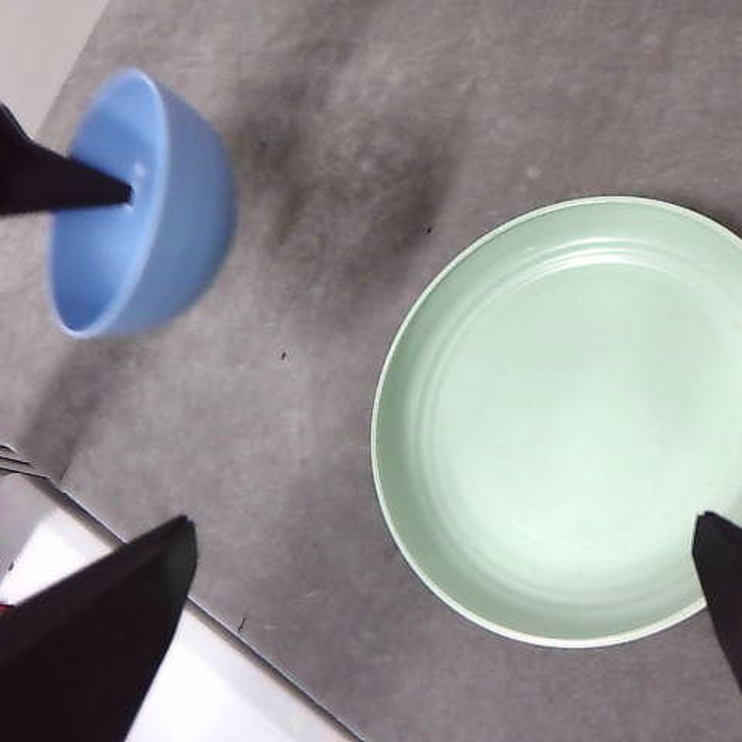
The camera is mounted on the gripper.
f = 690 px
Which image direction, left or right, takes a centred tool away from the green plate @ (595, 382)?
left

A puck slides from the green plate @ (595, 382) horizontally toward the left border of the image. Will it go over the image's central vertical line?
yes

Suppose the image is cut in two down the middle and only the right piece is saved. Is the blue bowl @ (129, 130) in the saved piece?
no

